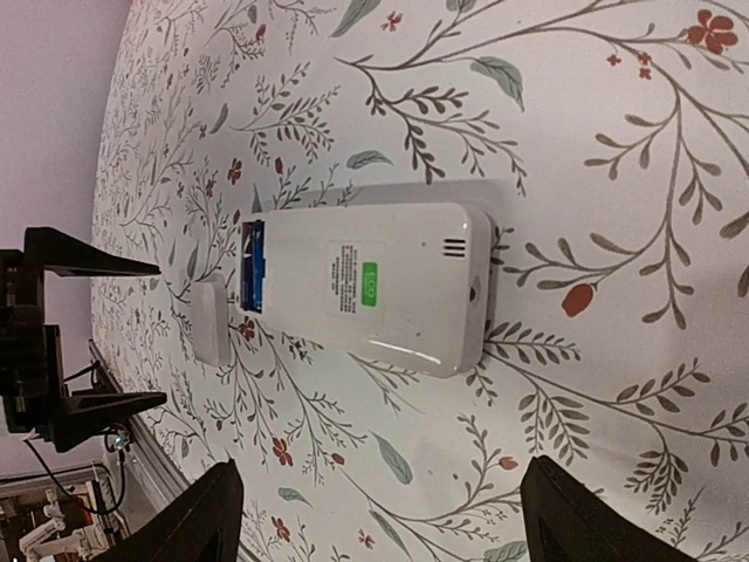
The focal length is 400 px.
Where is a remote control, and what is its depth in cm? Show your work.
Position in the image: (375, 287)
Endpoints: (357, 354), (367, 205)
Size in pixels = sqrt((367 - 357)^2 + (354 - 205)^2) = 149 px
Actual size ≈ 5.3 cm
Distance from the camera = focal length * actual size / size in pixels = 400 * 5.3 / 149 = 14.2 cm
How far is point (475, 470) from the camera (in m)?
0.130
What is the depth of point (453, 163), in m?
0.133
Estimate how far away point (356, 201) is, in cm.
16.4
